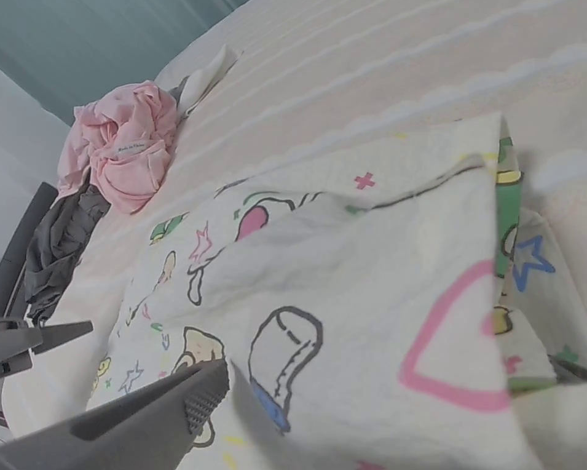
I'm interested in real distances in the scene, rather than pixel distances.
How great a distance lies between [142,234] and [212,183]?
0.450 feet

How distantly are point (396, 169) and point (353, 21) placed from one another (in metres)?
0.30

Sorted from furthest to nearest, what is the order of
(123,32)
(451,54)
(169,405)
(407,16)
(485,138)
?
(123,32) > (407,16) > (451,54) > (485,138) > (169,405)

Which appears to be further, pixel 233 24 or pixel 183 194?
pixel 233 24

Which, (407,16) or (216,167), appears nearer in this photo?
(407,16)

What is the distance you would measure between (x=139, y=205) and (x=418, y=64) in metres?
0.40

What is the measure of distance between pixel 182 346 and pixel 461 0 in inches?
12.86

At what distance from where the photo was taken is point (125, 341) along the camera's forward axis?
0.610 feet

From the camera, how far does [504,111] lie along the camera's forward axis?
0.14 metres

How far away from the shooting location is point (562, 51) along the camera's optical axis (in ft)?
0.41

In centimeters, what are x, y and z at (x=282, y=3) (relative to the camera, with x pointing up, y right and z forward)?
(52.2, -4.9, 63.0)

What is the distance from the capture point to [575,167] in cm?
10.2

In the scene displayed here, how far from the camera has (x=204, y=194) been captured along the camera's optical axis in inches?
12.49

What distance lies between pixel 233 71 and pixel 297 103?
303 millimetres

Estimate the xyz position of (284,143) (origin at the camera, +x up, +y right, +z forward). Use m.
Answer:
(0.077, -0.009, 0.265)

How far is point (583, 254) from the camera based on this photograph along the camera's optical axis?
8.9 centimetres

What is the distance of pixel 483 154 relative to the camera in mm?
98

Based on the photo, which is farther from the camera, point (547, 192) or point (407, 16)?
point (407, 16)

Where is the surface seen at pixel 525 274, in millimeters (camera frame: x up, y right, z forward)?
(-17, 85, 98)

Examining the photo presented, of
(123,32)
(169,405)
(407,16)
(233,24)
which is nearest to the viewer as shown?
(169,405)

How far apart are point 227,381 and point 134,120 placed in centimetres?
47.3

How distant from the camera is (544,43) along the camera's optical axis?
135 mm

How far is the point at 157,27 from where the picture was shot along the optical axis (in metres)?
1.48
